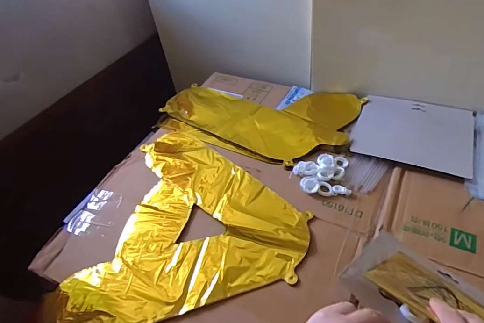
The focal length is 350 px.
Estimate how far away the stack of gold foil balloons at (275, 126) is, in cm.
73.9
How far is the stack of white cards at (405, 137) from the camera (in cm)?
65.2
